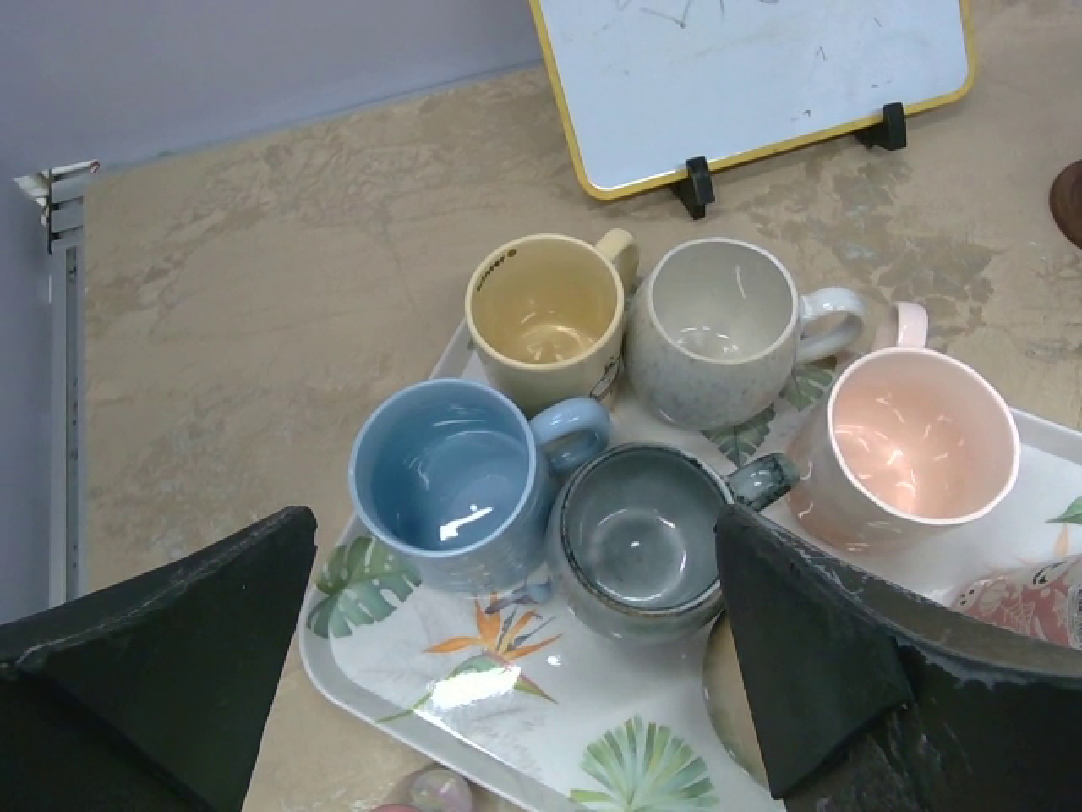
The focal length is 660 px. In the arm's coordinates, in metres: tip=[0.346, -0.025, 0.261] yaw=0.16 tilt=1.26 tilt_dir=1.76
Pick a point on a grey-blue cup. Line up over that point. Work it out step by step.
Grey-blue cup: at (633, 559)
Going straight down, the gripper lands at: (560, 633)
Error right in the image ≈ 0.040 m
Error up in the image ≈ 0.036 m
Image right, in the arm's axes = (cos(yaw), sin(yaw)) = (cos(0.16), sin(0.16)) = (0.987, 0.159)
Image up, in the arm's axes = (-sin(yaw), cos(yaw)) = (-0.159, 0.987)
Move = error right × image right + error up × image up = 0.040 × (0.987, 0.159) + 0.036 × (-0.159, 0.987) = (0.034, 0.042) m
Target = tip + move = (0.346, -0.025) + (0.034, 0.042) = (0.380, 0.017) m
Distance to move = √(0.034² + 0.042²) = 0.054 m
Lined up before the move (within 0.02 m)? 0.054 ≥ 0.02, so no
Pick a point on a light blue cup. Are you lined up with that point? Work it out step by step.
Light blue cup: at (452, 474)
Going straight down, the gripper lands at: (560, 633)
Error right in the image ≈ -0.062 m
Error up in the image ≈ 0.087 m
Image right, in the arm's axes = (cos(yaw), sin(yaw)) = (cos(0.16), sin(0.16)) = (0.987, 0.159)
Image up, in the arm's axes = (-sin(yaw), cos(yaw)) = (-0.159, 0.987)
Move = error right × image right + error up × image up = -0.062 × (0.987, 0.159) + 0.087 × (-0.159, 0.987) = (-0.075, 0.076) m
Target = tip + move = (0.346, -0.025) + (-0.075, 0.076) = (0.271, 0.051) m
Distance to move = √((-0.075)² + 0.076²) = 0.107 m
Lined up (within 0.02 m)? 0.107 ≥ 0.02, so no
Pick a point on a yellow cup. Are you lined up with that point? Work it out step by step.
Yellow cup: at (546, 296)
Going straight down, the gripper lands at: (560, 633)
Error right in the image ≈ -0.003 m
Error up in the image ≈ 0.177 m
Image right, in the arm's axes = (cos(yaw), sin(yaw)) = (cos(0.16), sin(0.16)) = (0.987, 0.159)
Image up, in the arm's axes = (-sin(yaw), cos(yaw)) = (-0.159, 0.987)
Move = error right × image right + error up × image up = -0.003 × (0.987, 0.159) + 0.177 × (-0.159, 0.987) = (-0.031, 0.174) m
Target = tip + move = (0.346, -0.025) + (-0.031, 0.174) = (0.315, 0.149) m
Distance to move = √((-0.031)² + 0.174²) = 0.177 m
Lined up (within 0.02 m)? 0.177 ≥ 0.02, so no
